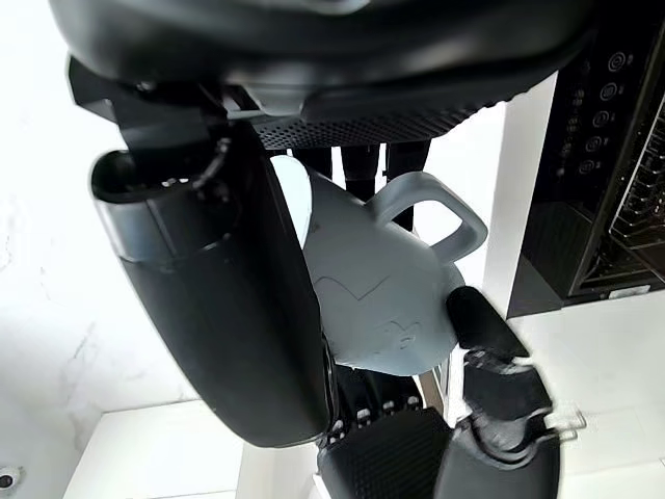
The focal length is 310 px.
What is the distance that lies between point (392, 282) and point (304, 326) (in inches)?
2.45

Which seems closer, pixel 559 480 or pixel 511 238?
pixel 559 480

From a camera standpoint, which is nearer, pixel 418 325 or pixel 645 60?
pixel 418 325

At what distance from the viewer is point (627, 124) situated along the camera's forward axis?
0.303 metres

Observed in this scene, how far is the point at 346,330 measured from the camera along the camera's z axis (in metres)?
0.127

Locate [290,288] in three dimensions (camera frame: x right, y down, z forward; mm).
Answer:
(-10, 7, 71)

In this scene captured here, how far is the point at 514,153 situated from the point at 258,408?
30.7 cm

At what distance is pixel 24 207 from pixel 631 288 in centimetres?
141.8

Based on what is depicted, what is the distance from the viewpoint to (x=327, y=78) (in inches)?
2.05

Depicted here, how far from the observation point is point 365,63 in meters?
0.050

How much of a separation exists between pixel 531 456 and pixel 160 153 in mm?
155

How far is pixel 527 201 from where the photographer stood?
1.016ft

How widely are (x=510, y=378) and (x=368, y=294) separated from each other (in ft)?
0.217

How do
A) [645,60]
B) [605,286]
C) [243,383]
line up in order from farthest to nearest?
1. [605,286]
2. [645,60]
3. [243,383]

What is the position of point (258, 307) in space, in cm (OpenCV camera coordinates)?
(-1.6, 1.0, 6.6)

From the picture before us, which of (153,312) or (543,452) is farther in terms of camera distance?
(543,452)

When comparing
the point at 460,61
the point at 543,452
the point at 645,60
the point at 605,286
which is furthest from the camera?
the point at 605,286

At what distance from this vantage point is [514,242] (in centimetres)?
34.1

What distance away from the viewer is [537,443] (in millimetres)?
119

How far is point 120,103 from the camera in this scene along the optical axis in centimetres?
5.1

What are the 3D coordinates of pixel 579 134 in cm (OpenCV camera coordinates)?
(24.3, -12.3, 30.8)

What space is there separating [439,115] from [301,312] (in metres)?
0.053

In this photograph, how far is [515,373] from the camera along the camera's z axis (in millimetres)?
125
